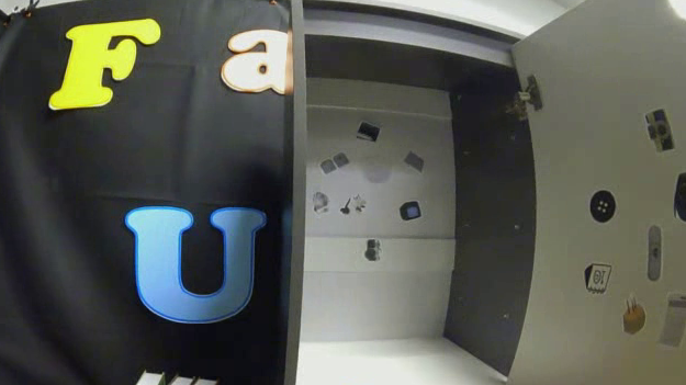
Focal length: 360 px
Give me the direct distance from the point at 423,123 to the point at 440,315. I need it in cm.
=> 49.6 centimeters.
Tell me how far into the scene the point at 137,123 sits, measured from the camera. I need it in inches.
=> 28.5 inches.
